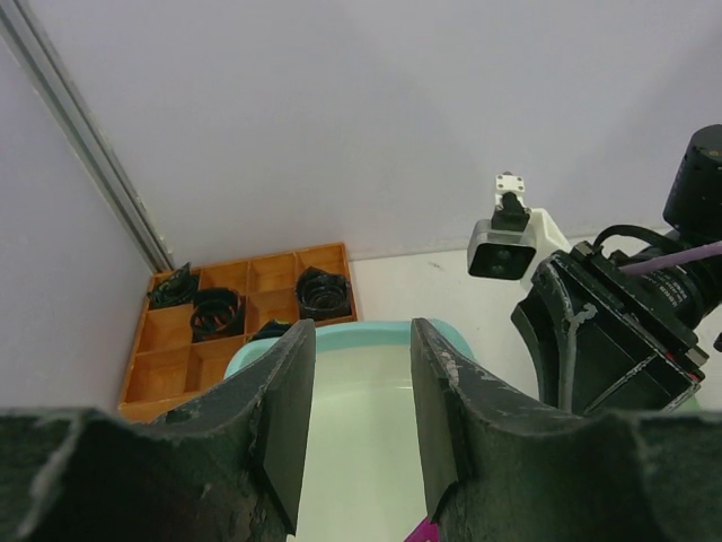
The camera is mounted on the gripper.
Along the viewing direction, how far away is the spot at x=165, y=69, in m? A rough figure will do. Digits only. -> 0.57
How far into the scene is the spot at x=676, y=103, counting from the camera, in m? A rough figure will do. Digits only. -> 0.63
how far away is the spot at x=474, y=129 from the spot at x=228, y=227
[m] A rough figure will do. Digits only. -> 0.43
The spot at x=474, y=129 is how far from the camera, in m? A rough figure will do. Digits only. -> 0.65
